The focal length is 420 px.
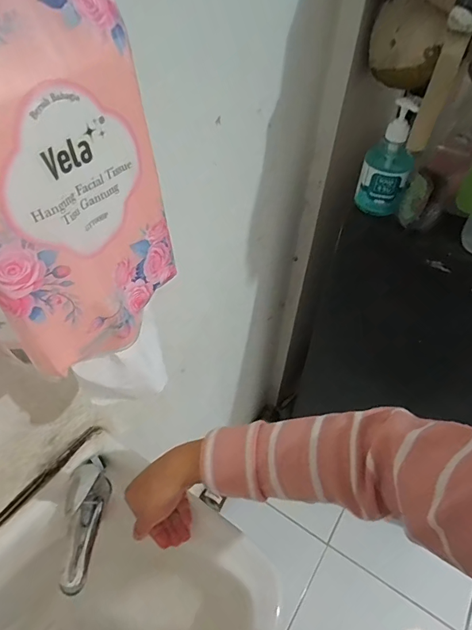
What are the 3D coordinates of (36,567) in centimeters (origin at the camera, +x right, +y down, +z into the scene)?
(-24.1, 30.5, 50.1)

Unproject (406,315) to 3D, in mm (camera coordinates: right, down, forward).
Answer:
(351, 1, 853)

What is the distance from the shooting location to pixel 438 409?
3.283 ft

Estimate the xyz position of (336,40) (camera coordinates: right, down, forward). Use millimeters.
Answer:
(167, -454, 700)

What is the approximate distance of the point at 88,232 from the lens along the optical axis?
0.913ft

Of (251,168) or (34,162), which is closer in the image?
(34,162)

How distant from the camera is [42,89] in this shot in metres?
0.225

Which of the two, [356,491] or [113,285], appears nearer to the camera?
[113,285]

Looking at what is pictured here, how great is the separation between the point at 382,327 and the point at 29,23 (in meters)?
0.857

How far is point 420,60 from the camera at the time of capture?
1.863 feet

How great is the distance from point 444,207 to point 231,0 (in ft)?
1.401

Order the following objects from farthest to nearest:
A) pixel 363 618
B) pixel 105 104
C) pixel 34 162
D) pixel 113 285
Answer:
pixel 363 618 → pixel 113 285 → pixel 105 104 → pixel 34 162

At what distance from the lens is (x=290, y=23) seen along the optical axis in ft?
1.825

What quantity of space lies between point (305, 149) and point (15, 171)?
69.4 centimetres

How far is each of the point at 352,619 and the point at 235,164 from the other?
128.6 centimetres

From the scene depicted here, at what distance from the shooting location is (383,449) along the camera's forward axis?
0.331m

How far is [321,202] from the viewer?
0.877m

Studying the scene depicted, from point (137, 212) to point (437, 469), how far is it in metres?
0.290

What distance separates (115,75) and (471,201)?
1.939 feet

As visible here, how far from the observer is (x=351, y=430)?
1.173 ft

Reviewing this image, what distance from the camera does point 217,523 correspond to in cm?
51.2

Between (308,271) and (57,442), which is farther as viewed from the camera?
(308,271)

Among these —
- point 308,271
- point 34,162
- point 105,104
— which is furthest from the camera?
point 308,271
